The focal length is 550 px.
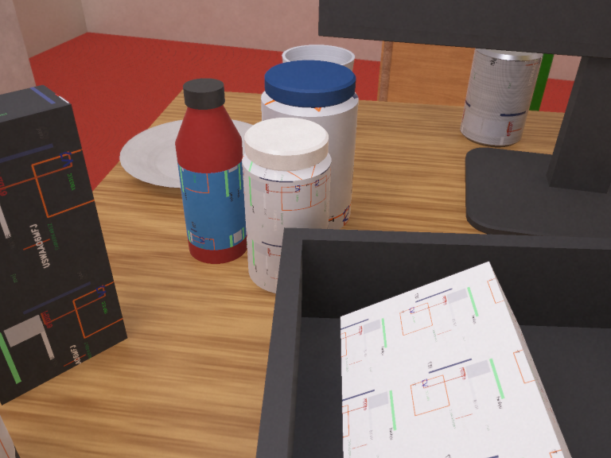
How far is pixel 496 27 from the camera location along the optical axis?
1.578 feet

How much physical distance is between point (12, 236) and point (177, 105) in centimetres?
48.1

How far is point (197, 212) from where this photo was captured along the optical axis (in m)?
0.440

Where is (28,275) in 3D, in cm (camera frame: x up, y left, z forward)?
(-2.7, 16.2, 32.0)

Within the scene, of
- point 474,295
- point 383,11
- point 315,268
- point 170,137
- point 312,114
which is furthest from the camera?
point 170,137

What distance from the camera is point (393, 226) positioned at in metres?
0.518

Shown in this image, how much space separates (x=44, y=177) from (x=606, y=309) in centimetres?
38.2

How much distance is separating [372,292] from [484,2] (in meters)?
0.274

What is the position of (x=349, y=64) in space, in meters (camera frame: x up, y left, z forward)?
(0.174, -0.047, 0.578)

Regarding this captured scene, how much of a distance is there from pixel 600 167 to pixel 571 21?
5.96 inches

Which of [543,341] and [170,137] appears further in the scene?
[170,137]

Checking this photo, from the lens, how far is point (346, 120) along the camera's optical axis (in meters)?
0.442

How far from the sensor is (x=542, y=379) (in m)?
0.367

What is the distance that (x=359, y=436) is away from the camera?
26.5 cm

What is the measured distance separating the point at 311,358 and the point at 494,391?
0.156 meters

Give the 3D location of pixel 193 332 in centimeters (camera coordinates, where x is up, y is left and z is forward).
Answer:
(-7.6, 8.2, 40.2)

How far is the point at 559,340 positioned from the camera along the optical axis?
0.396 m

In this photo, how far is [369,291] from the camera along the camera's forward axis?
1.296ft

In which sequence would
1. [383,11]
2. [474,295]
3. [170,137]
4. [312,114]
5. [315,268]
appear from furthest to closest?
[170,137] > [383,11] > [312,114] > [315,268] > [474,295]

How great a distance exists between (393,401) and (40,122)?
0.230 meters

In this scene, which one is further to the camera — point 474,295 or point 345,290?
point 345,290

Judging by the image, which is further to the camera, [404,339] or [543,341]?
[543,341]

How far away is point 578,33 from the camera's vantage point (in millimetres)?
469
